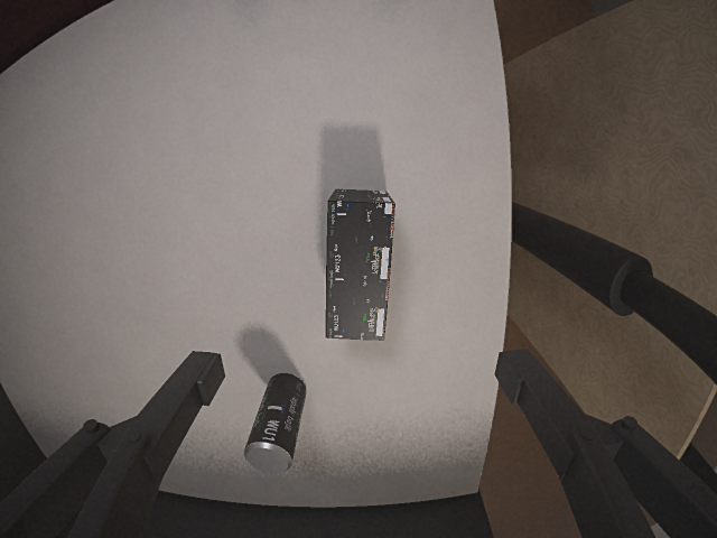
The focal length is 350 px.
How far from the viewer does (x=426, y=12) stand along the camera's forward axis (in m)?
0.29

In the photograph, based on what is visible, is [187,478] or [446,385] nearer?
[446,385]

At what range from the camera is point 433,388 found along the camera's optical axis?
0.44 m

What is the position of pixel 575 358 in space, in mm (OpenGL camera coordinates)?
(548, -225, -735)

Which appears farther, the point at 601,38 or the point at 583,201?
the point at 583,201

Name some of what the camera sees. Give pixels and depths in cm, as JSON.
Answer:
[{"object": "can", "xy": [277, 425], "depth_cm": 34.0}, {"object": "box", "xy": [359, 263], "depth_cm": 28.8}]

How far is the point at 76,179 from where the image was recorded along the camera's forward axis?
349 mm

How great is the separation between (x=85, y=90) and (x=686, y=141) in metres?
0.85

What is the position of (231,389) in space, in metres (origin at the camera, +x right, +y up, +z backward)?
(-0.181, -0.171, -0.449)

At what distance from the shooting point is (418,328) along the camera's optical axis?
414mm

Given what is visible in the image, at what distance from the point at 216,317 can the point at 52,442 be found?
70.4 cm

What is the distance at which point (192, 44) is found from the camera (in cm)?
30.2

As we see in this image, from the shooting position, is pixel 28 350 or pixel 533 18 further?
pixel 533 18

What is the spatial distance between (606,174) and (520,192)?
44.5 cm

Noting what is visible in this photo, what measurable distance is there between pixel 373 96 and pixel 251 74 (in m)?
0.13

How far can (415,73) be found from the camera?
12.52 inches

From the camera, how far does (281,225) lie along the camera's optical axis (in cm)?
37.3

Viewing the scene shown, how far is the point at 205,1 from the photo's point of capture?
0.933 ft
